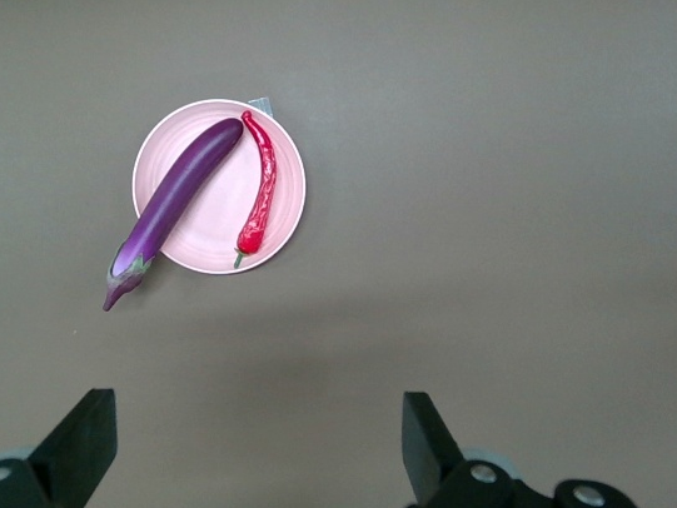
Q: In end-effector terms, how much left/right and up/down until the tool tip points at the slim purple eggplant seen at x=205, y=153? Reply in plain English.
A: The horizontal and vertical correction to target the slim purple eggplant is 8.5 cm left and 10.1 cm up.
Q: How big is the gap between the gripper tips and the pink plate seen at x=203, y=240? Reply in plain English.
A: From the fingertips, the distance to the pink plate comes to 41.6 cm.
Q: Which side would I find the curved red chili pepper on relative to my fingers, left or right? Reply in plain English.
A: To grasp the curved red chili pepper, the jaws have to slide left.
Q: From the fingertips, how far forward (along the gripper axis) is the slim purple eggplant? Reply in plain English.
A: The gripper's remaining advance to be level with the slim purple eggplant is 38.3 cm.
Q: Distance the end effector must still advance to draw level with the curved red chili pepper? Reply in plain English.
A: The fingertips would draw level with the curved red chili pepper after a forward move of 38.8 cm.
